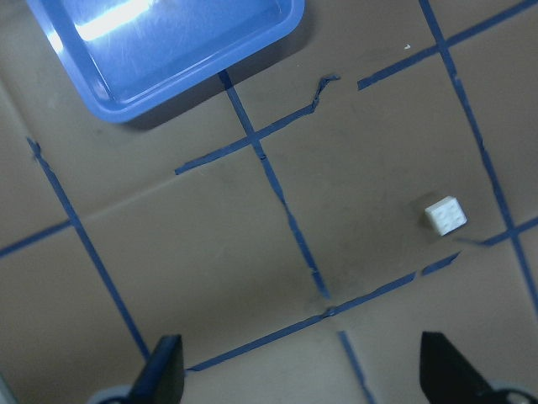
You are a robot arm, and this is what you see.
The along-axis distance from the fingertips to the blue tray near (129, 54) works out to 0.308 meters.
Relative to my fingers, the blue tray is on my left.
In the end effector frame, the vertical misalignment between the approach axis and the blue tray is 0.193 meters up.
